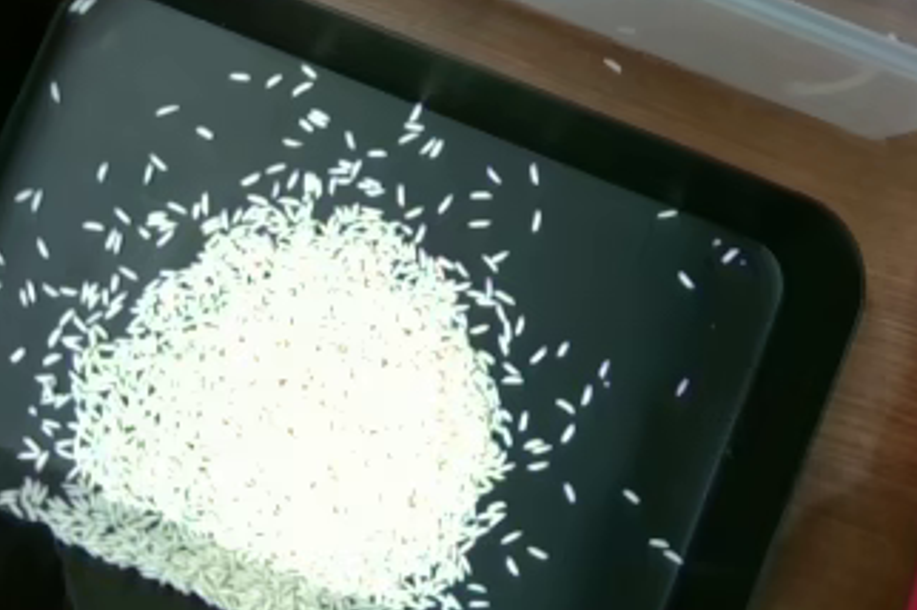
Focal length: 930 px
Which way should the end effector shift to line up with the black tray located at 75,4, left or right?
left

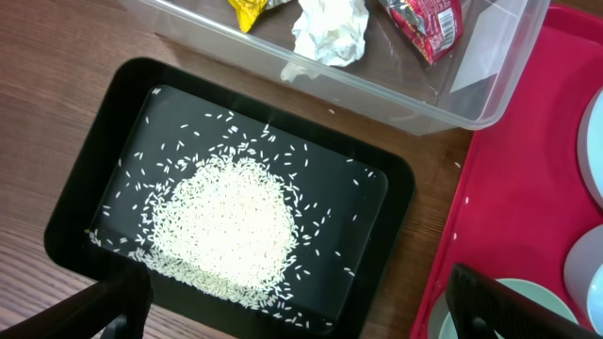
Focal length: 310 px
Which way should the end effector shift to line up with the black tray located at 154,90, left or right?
left

